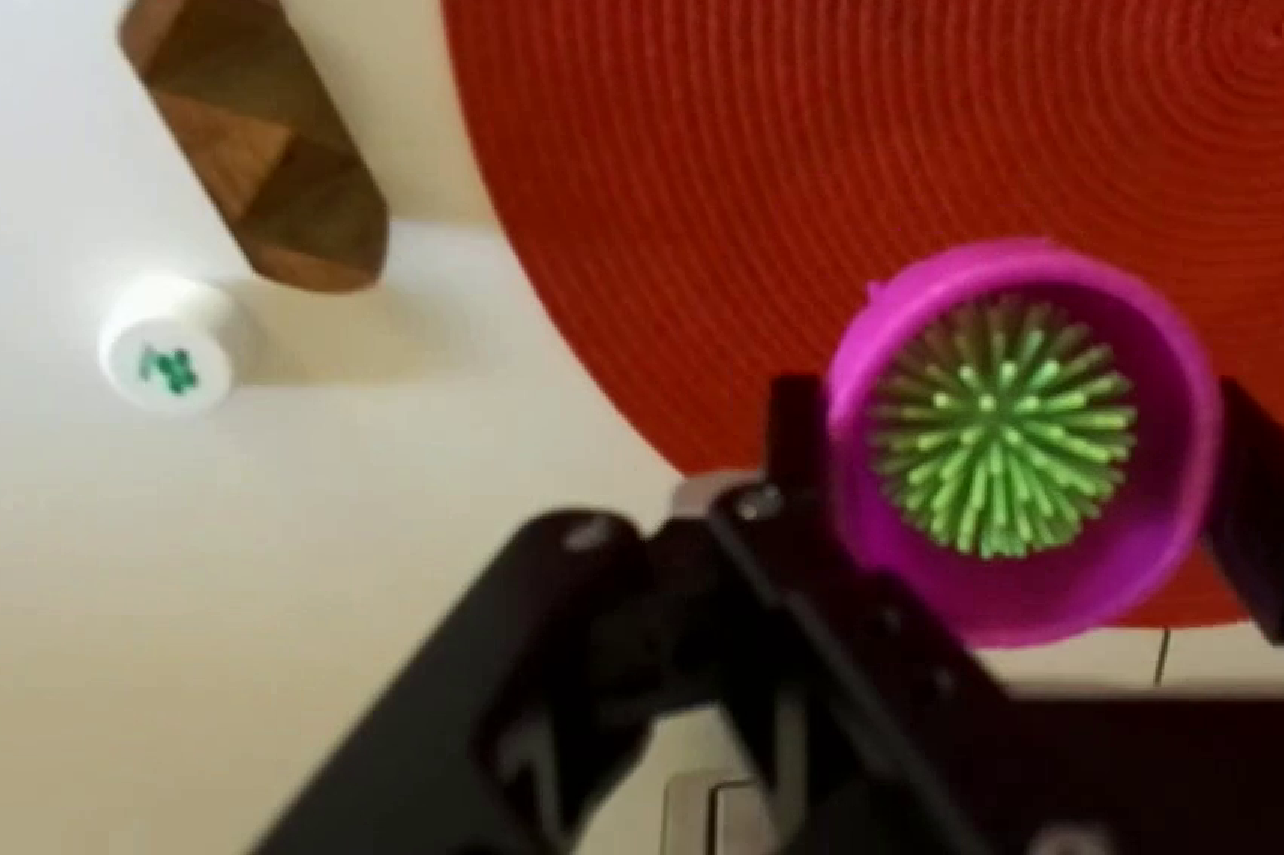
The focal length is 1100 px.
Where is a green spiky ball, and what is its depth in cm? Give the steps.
Location: (1002, 414)
Endpoints: (913, 524), (1091, 333)
Size in the image = √((1091 − 913)² + (524 − 333)²) = 261 px
Physical size ≈ 3.7 cm
Distance = focal length × physical size ÷ size in the image = 1100 × 3.7 ÷ 261 = 15.6 cm
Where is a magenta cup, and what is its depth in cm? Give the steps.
Location: (1008, 602)
Endpoints: (1015, 241), (1037, 644)
Size in the image = √((1037 − 1015)² + (644 − 241)²) = 404 px
Physical size ≈ 5.7 cm
Distance = focal length × physical size ÷ size in the image = 1100 × 5.7 ÷ 404 = 15.5 cm
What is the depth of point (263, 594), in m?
0.310
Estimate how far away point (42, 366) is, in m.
0.269
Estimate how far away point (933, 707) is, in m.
0.085
